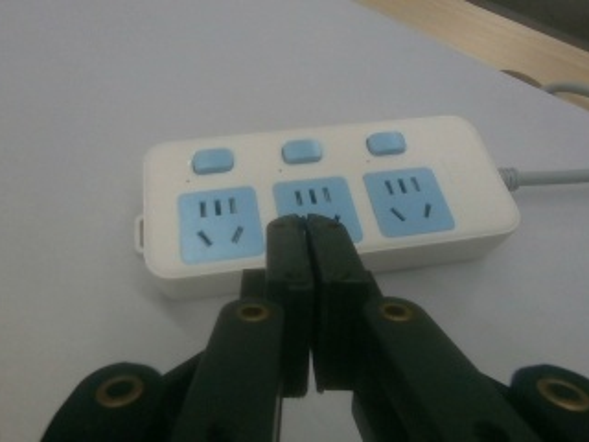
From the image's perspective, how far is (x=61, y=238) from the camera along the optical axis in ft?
0.624

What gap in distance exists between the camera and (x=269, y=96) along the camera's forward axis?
251mm

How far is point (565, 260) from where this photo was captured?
8.39 inches

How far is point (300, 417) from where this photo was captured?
16.3 cm

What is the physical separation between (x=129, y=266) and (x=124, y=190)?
44mm

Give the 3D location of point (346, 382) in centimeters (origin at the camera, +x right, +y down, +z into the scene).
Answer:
(1.0, 3.2, 8.1)

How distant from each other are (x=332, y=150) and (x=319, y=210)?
3.6 cm

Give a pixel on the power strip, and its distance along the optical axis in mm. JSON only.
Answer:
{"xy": [319, 196], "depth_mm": 181}

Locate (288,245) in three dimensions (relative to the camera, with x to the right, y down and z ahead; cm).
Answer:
(-0.2, 0.6, 9.3)

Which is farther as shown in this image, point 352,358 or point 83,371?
point 83,371

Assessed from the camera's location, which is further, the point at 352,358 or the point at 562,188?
the point at 562,188

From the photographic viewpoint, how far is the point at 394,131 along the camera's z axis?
0.666 ft

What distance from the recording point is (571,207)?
0.230m

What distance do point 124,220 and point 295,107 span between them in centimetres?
12.2

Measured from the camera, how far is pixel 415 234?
17.6cm

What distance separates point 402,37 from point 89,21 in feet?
0.731

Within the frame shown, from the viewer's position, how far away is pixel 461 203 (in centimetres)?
18.7

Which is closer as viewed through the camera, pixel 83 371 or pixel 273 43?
pixel 83 371
